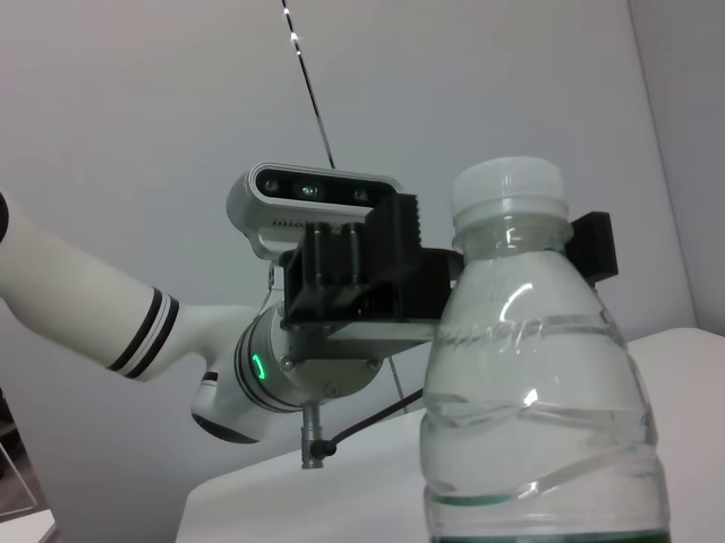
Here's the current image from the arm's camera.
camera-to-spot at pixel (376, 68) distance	28.8 inches.
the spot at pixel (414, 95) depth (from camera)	29.2 inches.
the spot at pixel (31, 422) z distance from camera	28.5 inches.
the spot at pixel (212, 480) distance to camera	29.2 inches.
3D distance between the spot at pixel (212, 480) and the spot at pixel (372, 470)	7.7 inches.
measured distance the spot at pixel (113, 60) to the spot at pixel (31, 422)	15.1 inches.
